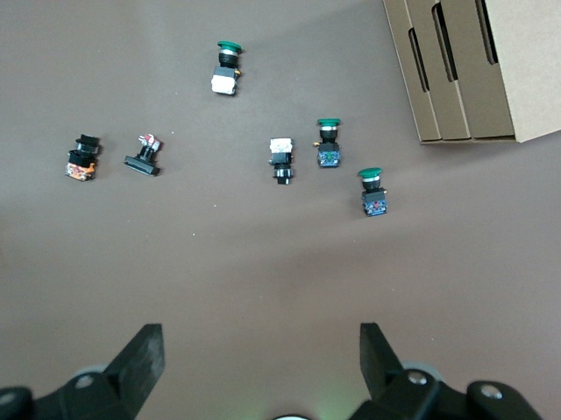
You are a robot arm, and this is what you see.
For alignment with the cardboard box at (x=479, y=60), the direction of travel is right.
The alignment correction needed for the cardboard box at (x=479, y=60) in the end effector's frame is 214 millimeters right and 191 millimeters up.
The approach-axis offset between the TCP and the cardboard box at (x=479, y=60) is 200 millimeters.
